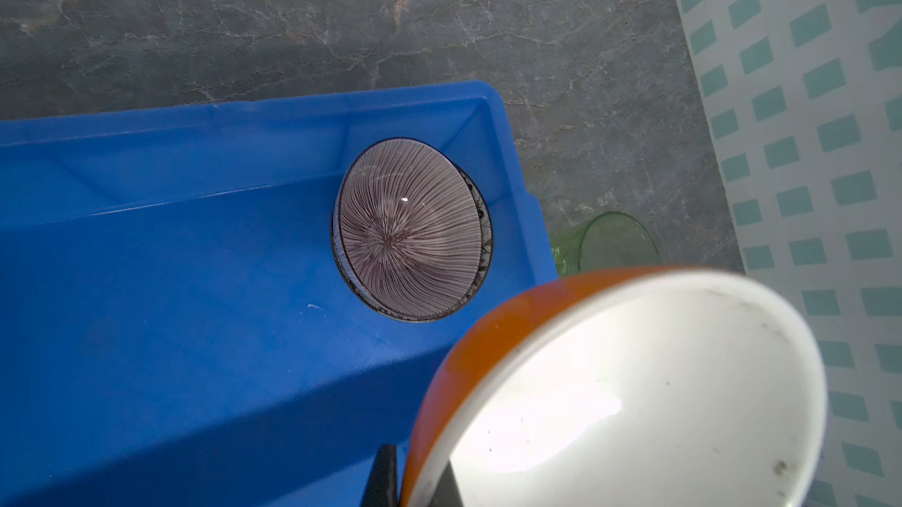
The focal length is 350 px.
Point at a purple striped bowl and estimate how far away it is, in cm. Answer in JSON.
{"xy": [410, 236], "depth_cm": 27.7}
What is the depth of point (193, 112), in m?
0.18
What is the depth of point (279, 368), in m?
0.26
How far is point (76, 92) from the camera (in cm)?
24.6
